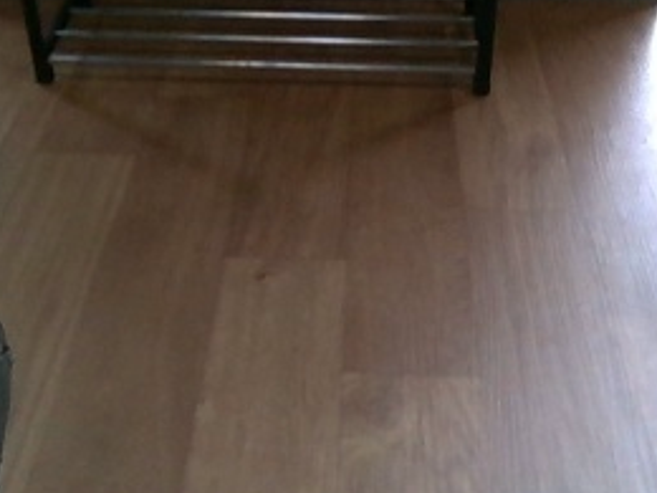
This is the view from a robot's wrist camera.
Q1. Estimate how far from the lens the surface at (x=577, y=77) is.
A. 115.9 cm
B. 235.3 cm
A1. A

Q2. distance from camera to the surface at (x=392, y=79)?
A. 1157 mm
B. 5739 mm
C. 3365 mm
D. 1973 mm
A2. A

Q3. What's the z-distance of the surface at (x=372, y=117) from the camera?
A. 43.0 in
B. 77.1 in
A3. A

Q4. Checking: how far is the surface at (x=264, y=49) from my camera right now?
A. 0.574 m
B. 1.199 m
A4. B

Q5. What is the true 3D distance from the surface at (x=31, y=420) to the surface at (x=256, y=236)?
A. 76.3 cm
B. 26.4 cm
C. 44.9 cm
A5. B

